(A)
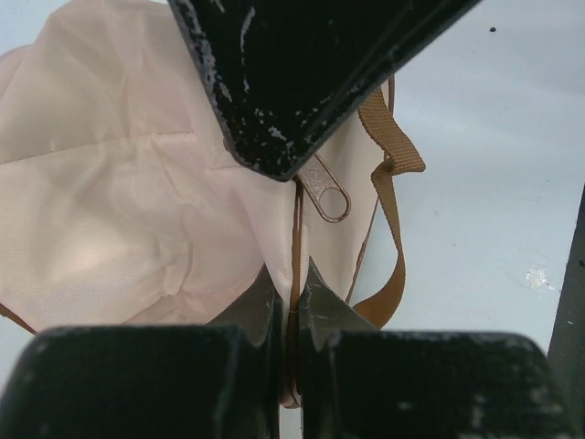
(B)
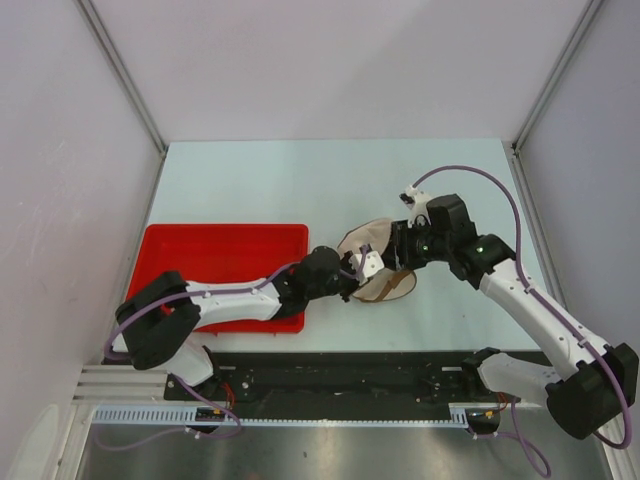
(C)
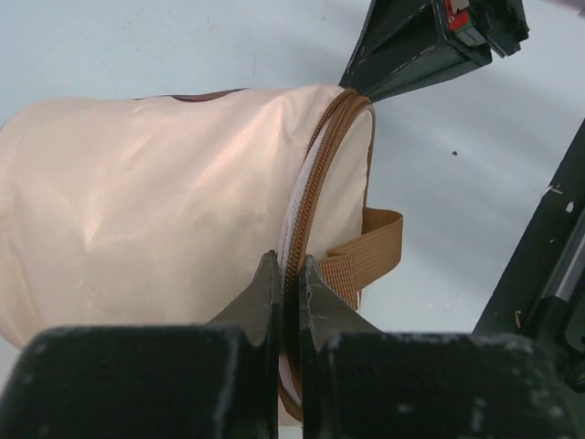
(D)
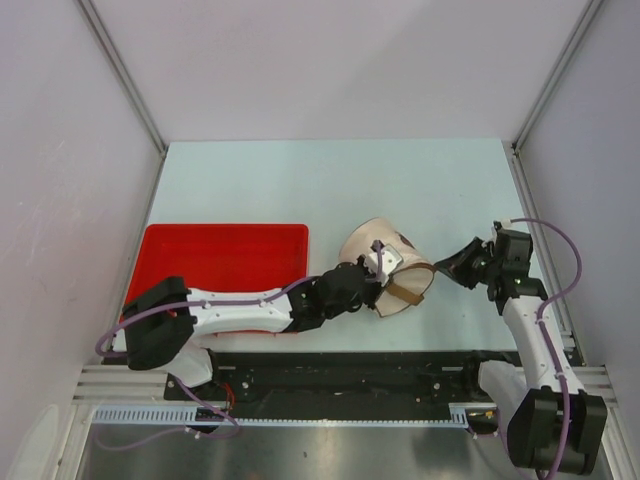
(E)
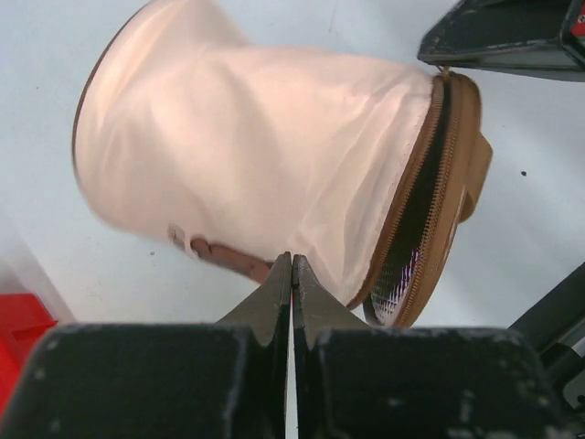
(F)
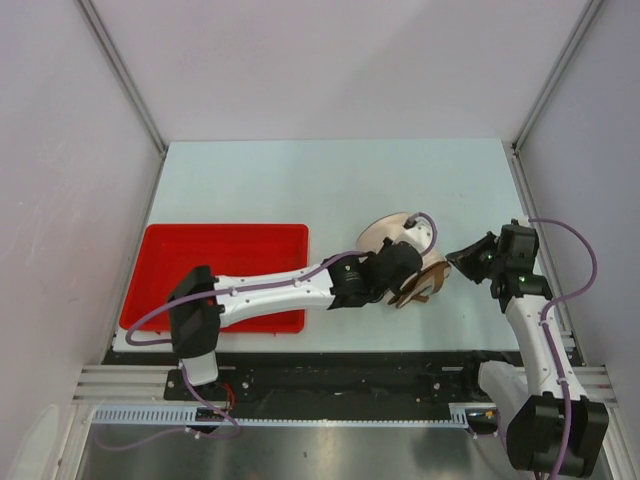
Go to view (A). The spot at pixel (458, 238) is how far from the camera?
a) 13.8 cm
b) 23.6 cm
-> b
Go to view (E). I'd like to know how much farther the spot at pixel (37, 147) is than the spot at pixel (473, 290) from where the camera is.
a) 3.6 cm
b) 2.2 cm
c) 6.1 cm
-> c
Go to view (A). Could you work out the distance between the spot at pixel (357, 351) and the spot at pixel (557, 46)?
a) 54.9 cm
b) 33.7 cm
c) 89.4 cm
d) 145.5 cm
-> b
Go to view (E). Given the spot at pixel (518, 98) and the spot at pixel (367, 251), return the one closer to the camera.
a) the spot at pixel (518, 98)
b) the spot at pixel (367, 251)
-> b
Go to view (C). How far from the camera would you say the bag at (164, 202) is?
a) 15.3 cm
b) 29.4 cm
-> a
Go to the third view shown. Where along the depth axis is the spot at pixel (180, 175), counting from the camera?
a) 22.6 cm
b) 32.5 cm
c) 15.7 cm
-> c
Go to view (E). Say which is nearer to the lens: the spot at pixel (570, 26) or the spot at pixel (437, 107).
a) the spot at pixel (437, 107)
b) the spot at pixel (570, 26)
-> b
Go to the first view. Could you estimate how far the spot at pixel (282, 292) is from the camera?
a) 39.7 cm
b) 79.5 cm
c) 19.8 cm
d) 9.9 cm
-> d
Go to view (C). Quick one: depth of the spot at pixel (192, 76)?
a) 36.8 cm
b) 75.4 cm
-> a
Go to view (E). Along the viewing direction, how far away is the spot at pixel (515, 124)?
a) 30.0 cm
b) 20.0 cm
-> a
